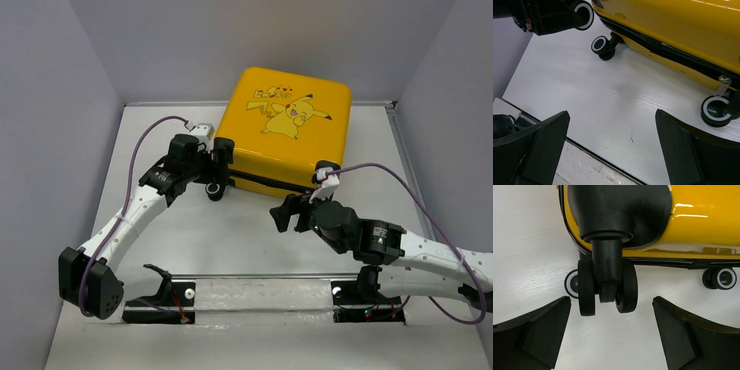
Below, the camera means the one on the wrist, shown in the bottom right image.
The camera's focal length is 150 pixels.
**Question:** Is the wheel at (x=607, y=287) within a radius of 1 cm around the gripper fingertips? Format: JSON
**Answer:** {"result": false}

